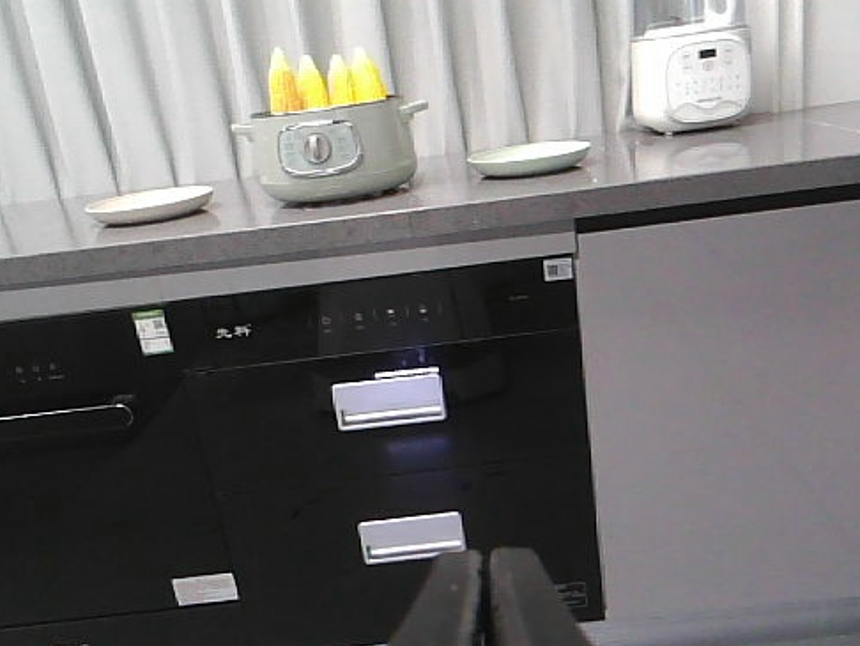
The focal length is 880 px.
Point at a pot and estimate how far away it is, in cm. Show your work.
Position in the image: (347, 149)
Endpoints: (256, 162), (410, 141)
Size in the image = sqrt((410 - 256)^2 + (162 - 141)^2) = 155 px
Physical size ≈ 23.3 cm
Depth = focal length * physical size / size in the image = 880 * 23.3 / 155 = 132.3 cm
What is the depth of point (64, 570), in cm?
141.9
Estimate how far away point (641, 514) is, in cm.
139.4
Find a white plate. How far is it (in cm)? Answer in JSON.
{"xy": [165, 202], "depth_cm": 145.8}
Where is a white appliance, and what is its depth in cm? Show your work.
Position in the image: (692, 41)
Endpoints: (632, 65), (749, 65)
Size in the image = 749 - 632 = 117 px
Physical size ≈ 20.9 cm
Depth = focal length * physical size / size in the image = 880 * 20.9 / 117 = 157.2 cm
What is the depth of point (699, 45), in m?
1.52
